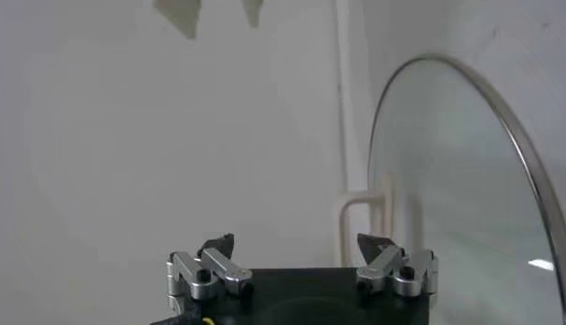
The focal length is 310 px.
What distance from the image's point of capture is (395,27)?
284 millimetres

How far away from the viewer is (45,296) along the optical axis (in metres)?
0.611

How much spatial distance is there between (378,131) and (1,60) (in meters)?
0.697

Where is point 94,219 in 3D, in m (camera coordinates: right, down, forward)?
(-0.371, 0.112, 0.593)

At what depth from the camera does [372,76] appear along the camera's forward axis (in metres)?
0.364

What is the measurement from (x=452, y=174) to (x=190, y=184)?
0.480 m

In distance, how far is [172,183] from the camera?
0.585 metres

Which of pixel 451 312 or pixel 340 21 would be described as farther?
pixel 340 21

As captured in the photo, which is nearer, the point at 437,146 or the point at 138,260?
the point at 437,146

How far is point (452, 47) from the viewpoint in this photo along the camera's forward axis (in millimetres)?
196

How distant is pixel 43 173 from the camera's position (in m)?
0.588

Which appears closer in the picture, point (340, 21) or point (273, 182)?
point (340, 21)

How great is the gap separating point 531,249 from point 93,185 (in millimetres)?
655

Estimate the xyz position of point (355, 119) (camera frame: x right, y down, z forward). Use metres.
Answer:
(0.110, -0.065, 0.466)

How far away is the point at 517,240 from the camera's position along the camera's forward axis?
150mm

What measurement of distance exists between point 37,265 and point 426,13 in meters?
0.780

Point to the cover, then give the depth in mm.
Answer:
[464, 198], 192 mm

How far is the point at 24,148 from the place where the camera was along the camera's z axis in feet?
1.921
